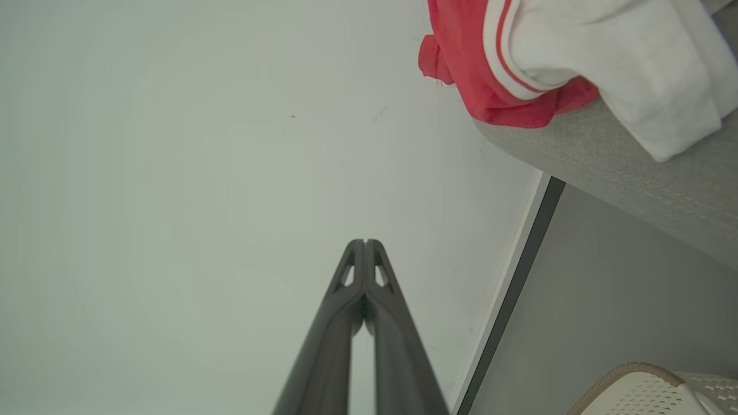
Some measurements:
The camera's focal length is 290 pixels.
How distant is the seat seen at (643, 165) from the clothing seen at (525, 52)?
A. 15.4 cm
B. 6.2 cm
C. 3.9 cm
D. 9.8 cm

D

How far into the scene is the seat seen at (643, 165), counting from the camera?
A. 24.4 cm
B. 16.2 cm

B

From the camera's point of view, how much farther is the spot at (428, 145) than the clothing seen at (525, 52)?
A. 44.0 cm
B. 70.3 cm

A

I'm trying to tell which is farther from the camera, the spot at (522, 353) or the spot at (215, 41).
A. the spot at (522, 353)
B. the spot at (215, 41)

A

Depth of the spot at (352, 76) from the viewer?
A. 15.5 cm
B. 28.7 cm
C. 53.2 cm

C

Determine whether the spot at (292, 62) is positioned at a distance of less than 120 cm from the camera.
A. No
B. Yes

B

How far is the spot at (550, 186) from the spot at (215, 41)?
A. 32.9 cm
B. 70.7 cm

B

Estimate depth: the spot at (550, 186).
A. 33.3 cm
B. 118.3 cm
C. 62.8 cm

C

